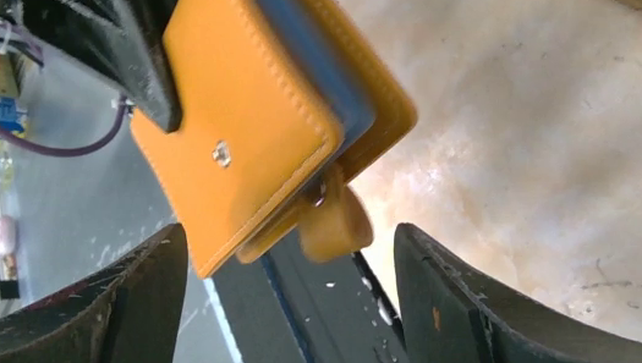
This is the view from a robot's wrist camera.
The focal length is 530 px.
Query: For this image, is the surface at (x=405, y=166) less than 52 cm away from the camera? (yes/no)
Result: Yes
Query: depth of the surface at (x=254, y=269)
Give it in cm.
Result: 34.3 cm
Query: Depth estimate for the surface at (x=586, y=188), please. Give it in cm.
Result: 20.8 cm
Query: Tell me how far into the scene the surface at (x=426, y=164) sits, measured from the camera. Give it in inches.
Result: 10.3 in
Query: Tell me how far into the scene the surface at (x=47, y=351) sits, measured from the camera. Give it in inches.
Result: 2.6 in
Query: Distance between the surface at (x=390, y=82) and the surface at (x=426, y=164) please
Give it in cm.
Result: 13.3 cm
